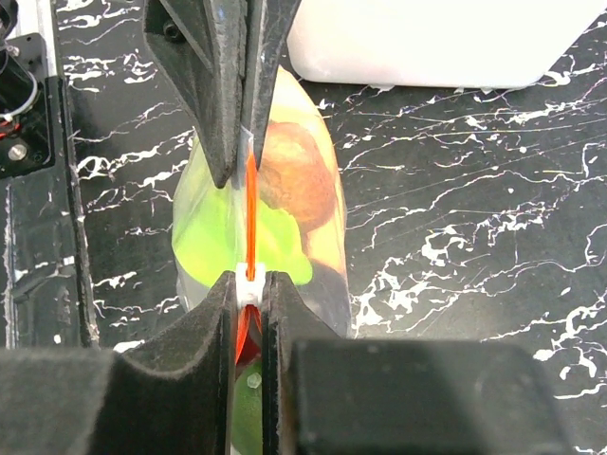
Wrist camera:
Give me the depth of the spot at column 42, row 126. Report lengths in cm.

43.8 cm

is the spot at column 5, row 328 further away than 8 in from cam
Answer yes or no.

yes

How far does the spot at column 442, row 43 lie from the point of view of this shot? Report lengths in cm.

37.5 cm

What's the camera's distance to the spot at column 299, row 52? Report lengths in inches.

16.3 in

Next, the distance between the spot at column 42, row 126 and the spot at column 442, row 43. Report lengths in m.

0.422 m

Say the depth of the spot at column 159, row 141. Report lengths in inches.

17.1 in

